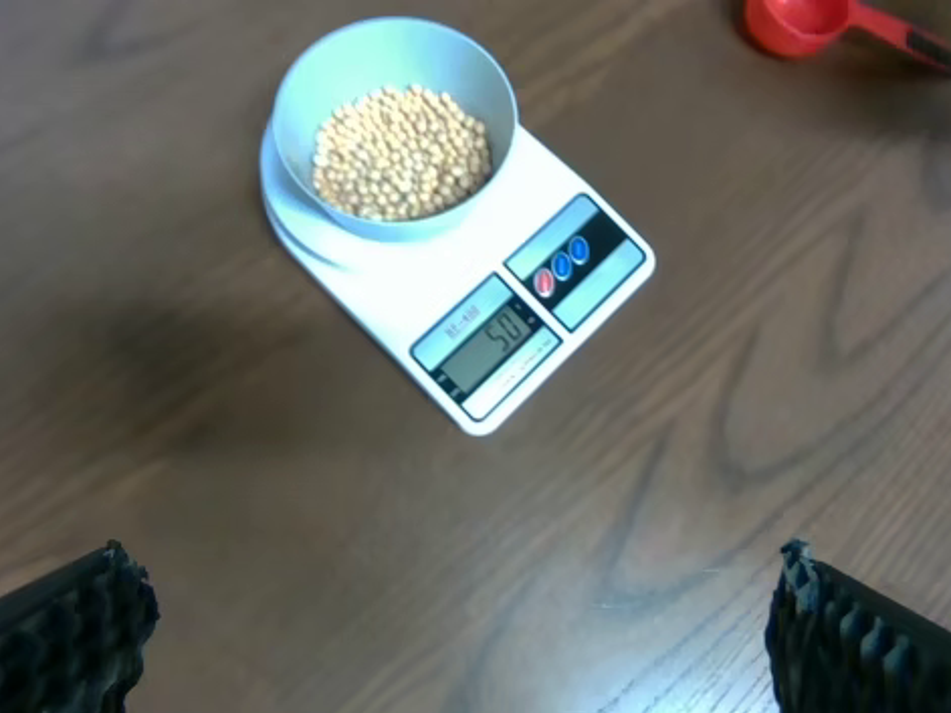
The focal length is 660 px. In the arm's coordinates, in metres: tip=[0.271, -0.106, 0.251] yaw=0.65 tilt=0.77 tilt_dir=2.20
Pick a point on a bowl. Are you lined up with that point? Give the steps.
Bowl: at (386, 51)
Going straight down, the gripper lands at: (454, 584)
Error right in the picture ≈ -0.039 m
Error up in the picture ≈ 0.269 m
Picture right, in the arm's axes = (cos(yaw), sin(yaw)) = (cos(0.65), sin(0.65)) = (0.796, 0.605)
Picture up, in the arm's axes = (-sin(yaw), cos(yaw)) = (-0.605, 0.796)
Move = error right × picture right + error up × picture up = -0.039 × (0.796, 0.605) + 0.269 × (-0.605, 0.796) = (-0.194, 0.191) m
Goal = tip + move = (0.271, -0.106) + (-0.194, 0.191) = (0.077, 0.085) m
Length of the move = √((-0.194)² + 0.191²) = 0.272 m
Lined up (within 0.02 m)? 0.272 ≥ 0.02, so no
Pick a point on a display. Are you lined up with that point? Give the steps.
Display: at (497, 340)
Going straight down, the gripper lands at: (454, 584)
Error right in the picture ≈ 0.023 m
Error up in the picture ≈ 0.127 m
Picture right, in the arm's axes = (cos(yaw), sin(yaw)) = (cos(0.65), sin(0.65)) = (0.796, 0.605)
Picture up, in the arm's axes = (-sin(yaw), cos(yaw)) = (-0.605, 0.796)
Move = error right × picture right + error up × picture up = 0.023 × (0.796, 0.605) + 0.127 × (-0.605, 0.796) = (-0.059, 0.115) m
Goal = tip + move = (0.271, -0.106) + (-0.059, 0.115) = (0.212, 0.009) m
Length of the move = √((-0.059)² + 0.115²) = 0.129 m
Lined up (within 0.02 m)? 0.129 ≥ 0.02, so no
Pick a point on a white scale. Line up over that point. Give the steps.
White scale: at (481, 301)
Going straight down, the gripper lands at: (454, 584)
Error right in the picture ≈ 0.013 m
Error up in the picture ≈ 0.148 m
Picture right, in the arm's axes = (cos(yaw), sin(yaw)) = (cos(0.65), sin(0.65)) = (0.796, 0.605)
Picture up, in the arm's axes = (-sin(yaw), cos(yaw)) = (-0.605, 0.796)
Move = error right × picture right + error up × picture up = 0.013 × (0.796, 0.605) + 0.148 × (-0.605, 0.796) = (-0.079, 0.126) m
Goal = tip + move = (0.271, -0.106) + (-0.079, 0.126) = (0.192, 0.020) m
Length of the move = √((-0.079)² + 0.126²) = 0.149 m
Lined up already (within 0.02 m)? 0.149 ≥ 0.02, so no
